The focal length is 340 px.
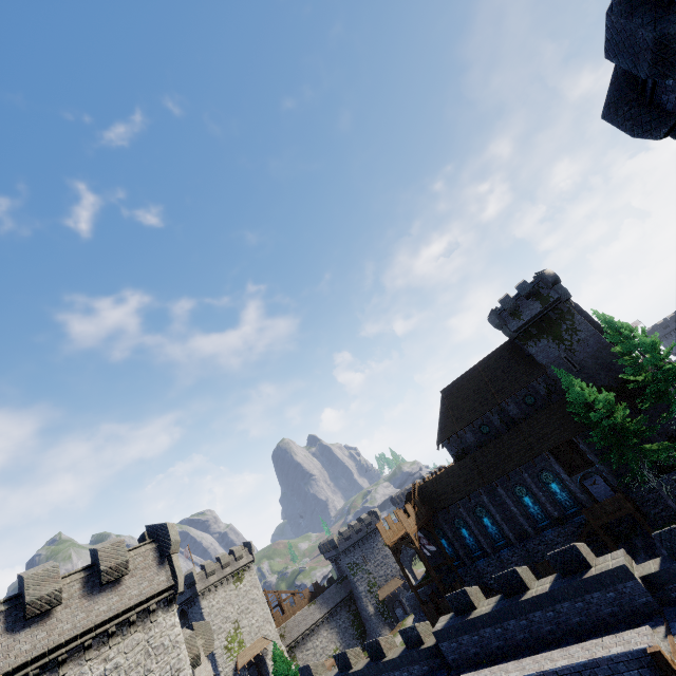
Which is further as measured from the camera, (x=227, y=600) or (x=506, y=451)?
(x=227, y=600)

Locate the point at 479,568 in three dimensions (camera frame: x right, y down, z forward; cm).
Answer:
(1489, 2437, 3569)

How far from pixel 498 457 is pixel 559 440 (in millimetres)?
6337

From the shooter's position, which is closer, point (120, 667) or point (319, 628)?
point (120, 667)

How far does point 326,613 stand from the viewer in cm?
5781

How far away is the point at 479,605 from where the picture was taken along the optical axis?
17.0m

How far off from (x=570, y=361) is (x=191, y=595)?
188ft

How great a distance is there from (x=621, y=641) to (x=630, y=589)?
3156mm

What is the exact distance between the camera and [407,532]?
3372 centimetres

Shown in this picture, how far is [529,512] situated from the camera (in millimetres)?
33750

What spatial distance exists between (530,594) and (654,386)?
68.1 ft

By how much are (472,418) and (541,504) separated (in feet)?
34.2

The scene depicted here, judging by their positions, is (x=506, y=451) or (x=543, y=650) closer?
(x=543, y=650)

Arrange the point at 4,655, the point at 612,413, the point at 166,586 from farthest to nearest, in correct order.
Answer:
1. the point at 612,413
2. the point at 166,586
3. the point at 4,655

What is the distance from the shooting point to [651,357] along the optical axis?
93.4ft

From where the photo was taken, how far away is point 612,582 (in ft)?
43.7

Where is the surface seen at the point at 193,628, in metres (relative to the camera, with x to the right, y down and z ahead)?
(-10.42, 21.03, 24.42)

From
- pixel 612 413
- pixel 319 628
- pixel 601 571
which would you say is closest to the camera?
pixel 601 571

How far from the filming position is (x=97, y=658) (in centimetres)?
1653

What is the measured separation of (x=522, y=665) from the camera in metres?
12.4

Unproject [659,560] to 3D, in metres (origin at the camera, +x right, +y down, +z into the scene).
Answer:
(12.62, 8.72, 13.26)

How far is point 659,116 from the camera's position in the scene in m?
8.95

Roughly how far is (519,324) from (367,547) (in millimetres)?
52088
